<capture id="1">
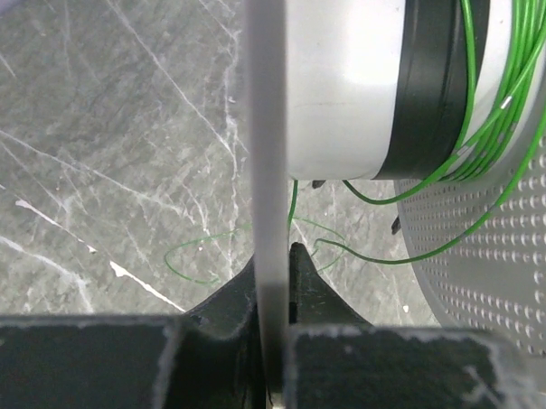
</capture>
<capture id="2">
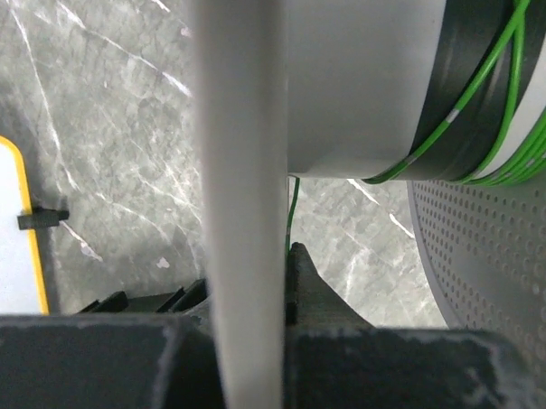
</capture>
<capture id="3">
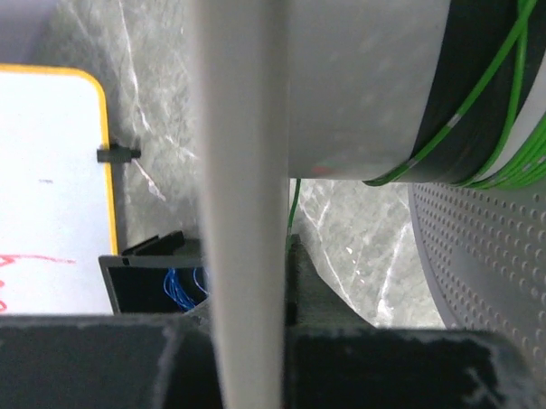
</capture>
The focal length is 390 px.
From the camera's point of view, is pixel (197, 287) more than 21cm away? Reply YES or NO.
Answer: YES
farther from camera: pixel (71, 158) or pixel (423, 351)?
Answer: pixel (71, 158)
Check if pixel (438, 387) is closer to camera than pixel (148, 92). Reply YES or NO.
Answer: YES
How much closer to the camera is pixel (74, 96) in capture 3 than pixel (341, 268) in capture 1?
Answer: 16.2cm
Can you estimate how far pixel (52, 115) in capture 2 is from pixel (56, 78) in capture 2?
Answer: 3.4cm
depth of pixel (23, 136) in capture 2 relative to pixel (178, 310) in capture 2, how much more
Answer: 7.9cm
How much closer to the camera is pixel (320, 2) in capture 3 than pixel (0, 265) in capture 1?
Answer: 34.3cm
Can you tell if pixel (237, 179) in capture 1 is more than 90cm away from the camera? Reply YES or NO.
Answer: NO
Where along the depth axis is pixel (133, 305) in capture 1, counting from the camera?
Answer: 44.1cm
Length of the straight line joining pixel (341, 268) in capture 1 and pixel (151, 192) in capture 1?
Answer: 26.7cm
